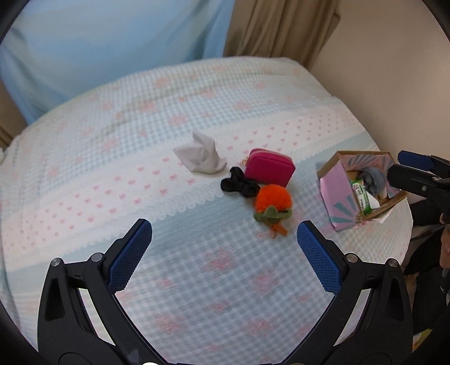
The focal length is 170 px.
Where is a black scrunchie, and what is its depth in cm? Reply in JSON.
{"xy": [238, 183], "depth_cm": 37.8}
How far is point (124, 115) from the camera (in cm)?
46.4
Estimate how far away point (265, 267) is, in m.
0.314
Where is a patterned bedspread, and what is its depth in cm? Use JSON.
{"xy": [214, 292], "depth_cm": 27.8}
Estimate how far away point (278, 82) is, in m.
0.621
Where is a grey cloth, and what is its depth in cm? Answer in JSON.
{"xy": [199, 156], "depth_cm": 41.8}
